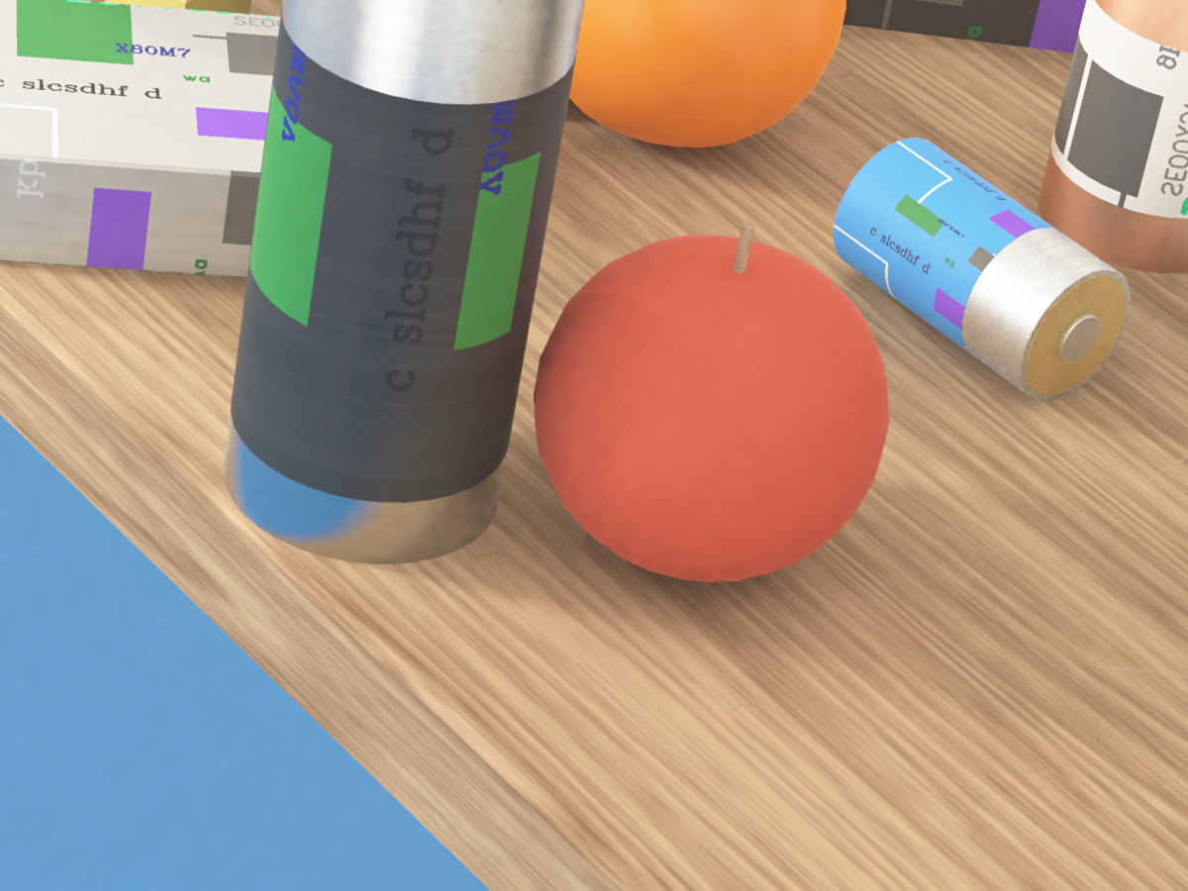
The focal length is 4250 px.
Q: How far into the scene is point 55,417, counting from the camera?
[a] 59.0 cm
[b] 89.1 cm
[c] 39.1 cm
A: b
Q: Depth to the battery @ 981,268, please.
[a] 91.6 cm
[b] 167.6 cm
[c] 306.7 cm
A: a
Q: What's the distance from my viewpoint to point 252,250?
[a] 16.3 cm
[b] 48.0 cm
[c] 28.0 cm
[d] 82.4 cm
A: d
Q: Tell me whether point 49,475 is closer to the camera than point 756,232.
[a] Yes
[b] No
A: b
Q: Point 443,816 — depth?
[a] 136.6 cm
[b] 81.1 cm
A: b
